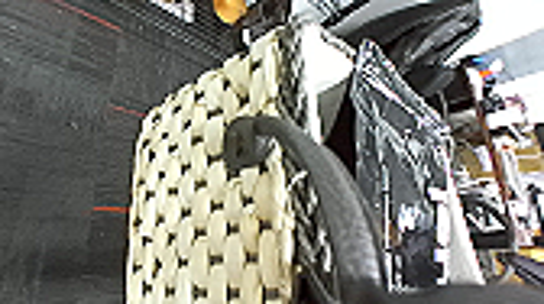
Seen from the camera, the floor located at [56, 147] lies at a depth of 0.79 m.
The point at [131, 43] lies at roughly 1.02 m from the camera.
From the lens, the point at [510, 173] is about 1.58 m away.
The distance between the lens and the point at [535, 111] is 2.15 m.
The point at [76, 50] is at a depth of 0.88 m.
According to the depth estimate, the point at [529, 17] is 1.40 m from the camera.
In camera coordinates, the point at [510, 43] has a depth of 1.60 m.
